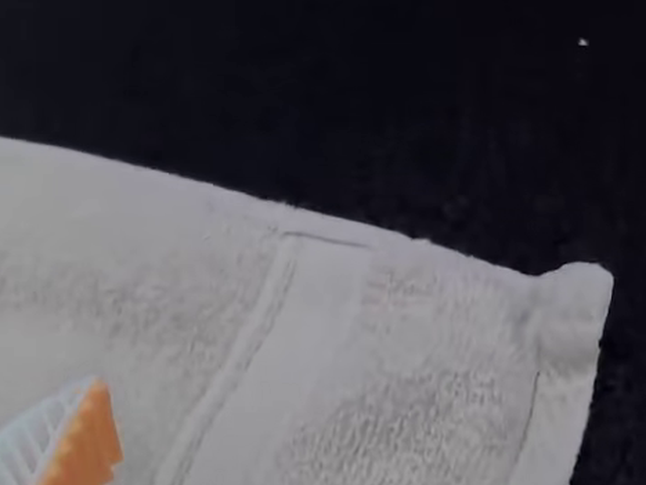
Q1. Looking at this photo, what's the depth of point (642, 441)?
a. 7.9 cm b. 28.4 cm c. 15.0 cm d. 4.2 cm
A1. c. 15.0 cm

